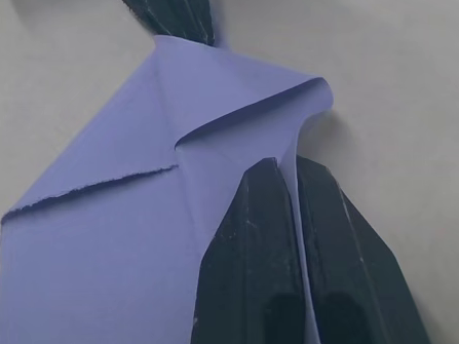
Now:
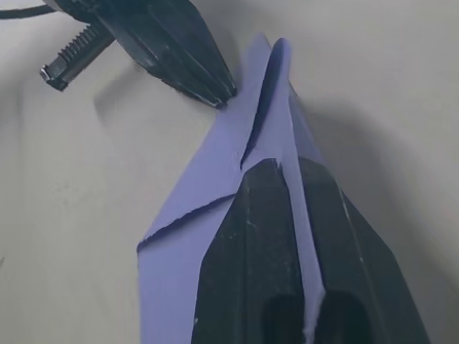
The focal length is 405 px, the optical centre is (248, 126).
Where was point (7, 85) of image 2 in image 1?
out of view
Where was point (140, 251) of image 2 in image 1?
[5, 222]
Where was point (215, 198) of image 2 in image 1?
[132, 173]
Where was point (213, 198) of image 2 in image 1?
[129, 172]
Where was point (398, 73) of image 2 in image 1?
[364, 62]
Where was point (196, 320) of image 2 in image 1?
on the gripper
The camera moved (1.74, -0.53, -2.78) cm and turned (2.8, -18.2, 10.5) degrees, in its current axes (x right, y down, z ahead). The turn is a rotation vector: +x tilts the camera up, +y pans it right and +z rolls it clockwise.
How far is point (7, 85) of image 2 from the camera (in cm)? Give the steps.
Same point in image 1: out of view, so can't triangulate
Estimated depth ≈ 27.9 cm
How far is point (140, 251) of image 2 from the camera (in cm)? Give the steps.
Same point in image 1: (5, 222)
Lens distortion: small
Without the rotation = (5, 222) rotated by (-2.8, 18.2, -10.5) degrees = (174, 258)
Shift in x = 174 − 140 = 34 px
Pixels from centre = 174 − 248 = -74 px
Depth = (focal length × move right − pixels from centre × move ahead) ÷ shift = (405 × 1.74 − (-74) × (-2.78)) ÷ 34 = (704.7 − 205.72) ÷ 34 = 498.98 ÷ 34 = 14.7 cm
